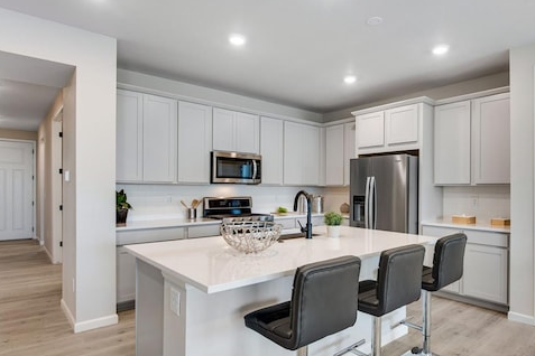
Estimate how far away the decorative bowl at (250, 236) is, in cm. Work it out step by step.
Opposite edges: (221, 234), (280, 234)
Real size ≈ 34.1 cm
Apparent size = 280 − 221 = 59 px
Focal length ≈ 340 px
Depth = focal length × real size / apparent size = 340 × 34.1 / 59 = 196.5 cm
